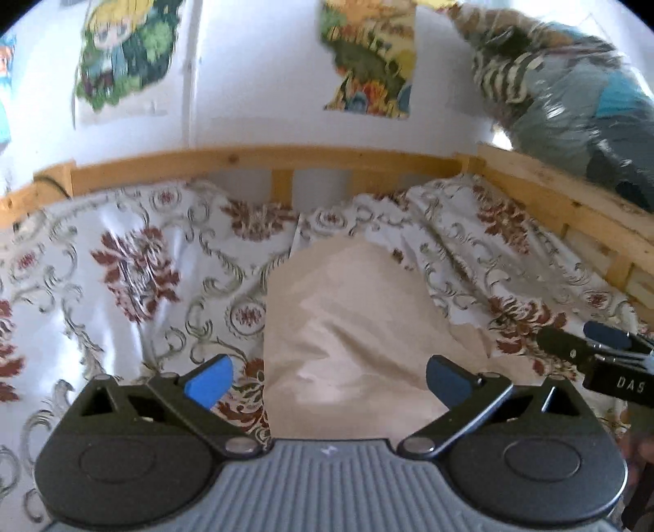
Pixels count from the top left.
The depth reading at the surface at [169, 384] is 9 cm.
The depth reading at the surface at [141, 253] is 40 cm.
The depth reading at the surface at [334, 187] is 71 cm.
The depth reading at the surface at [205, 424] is 7 cm.
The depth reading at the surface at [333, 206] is 70 cm.
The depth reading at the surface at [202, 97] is 54 cm.
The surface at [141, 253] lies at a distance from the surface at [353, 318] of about 34 cm.
